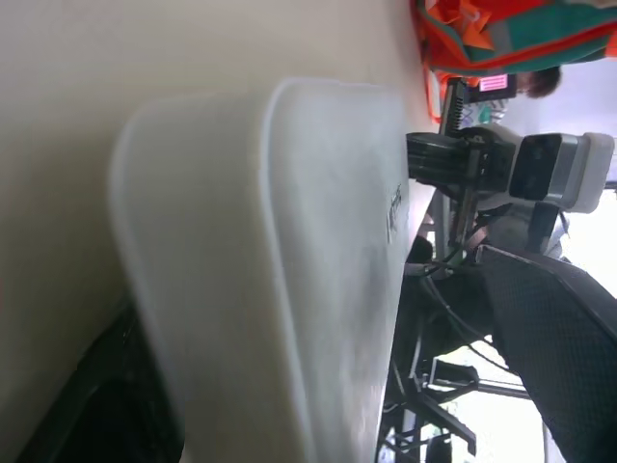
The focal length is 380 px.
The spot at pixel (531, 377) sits 73 mm from the camera.
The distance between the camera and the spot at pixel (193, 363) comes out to 61 mm.
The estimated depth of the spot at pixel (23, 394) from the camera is 63 mm.
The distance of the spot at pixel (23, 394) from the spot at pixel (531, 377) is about 91 mm.
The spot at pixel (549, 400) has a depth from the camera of 68 mm.
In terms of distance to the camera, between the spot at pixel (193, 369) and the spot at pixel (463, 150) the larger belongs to the spot at pixel (463, 150).
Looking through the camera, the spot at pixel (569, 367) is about 64 mm away.
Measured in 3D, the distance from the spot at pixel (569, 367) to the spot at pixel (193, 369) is 63 mm.
